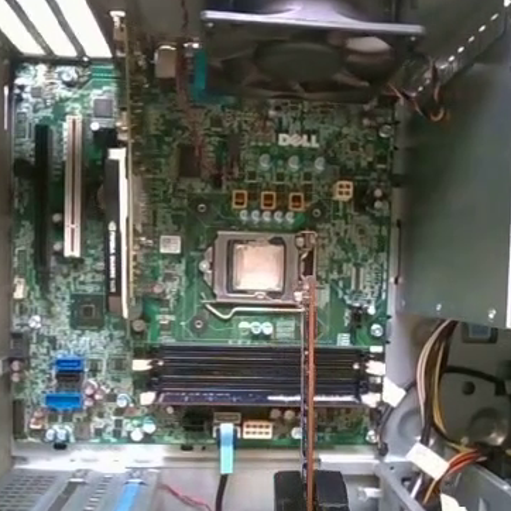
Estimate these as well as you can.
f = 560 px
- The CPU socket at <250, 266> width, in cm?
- Just about 4.4 cm.
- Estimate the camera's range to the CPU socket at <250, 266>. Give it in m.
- 0.363 m, roughly.
